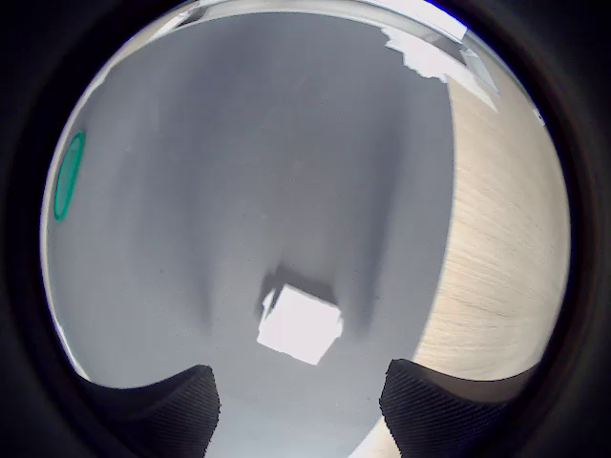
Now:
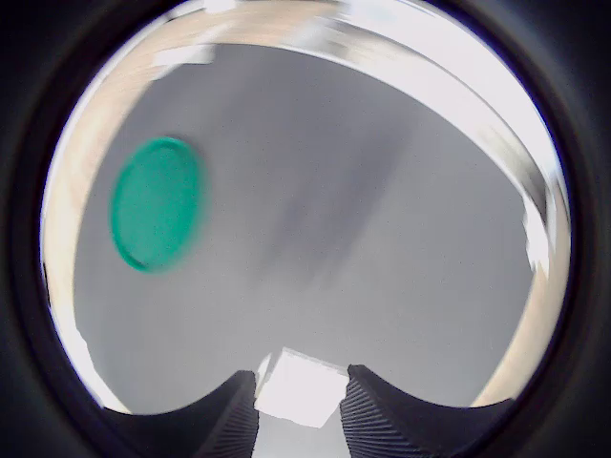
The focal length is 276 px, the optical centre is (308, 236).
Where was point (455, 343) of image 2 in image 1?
[262, 173]
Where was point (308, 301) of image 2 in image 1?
[106, 180]
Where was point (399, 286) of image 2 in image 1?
[160, 131]
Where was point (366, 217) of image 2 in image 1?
[140, 101]
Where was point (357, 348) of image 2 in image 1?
[134, 207]
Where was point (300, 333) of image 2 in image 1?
[103, 210]
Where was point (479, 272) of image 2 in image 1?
[272, 80]
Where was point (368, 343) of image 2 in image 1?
[140, 199]
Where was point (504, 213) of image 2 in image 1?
[315, 30]
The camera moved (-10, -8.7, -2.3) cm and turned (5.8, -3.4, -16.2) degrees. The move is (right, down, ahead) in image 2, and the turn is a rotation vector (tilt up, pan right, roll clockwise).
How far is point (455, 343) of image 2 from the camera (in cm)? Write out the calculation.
Match in image 1: (262, 173)
Lens distortion: too large to triangulate
Estimated depth ≈ 13.0 cm
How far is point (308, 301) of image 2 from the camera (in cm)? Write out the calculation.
Match in image 1: (106, 180)
Lens distortion: too large to triangulate
Estimated depth ≈ 13.5 cm
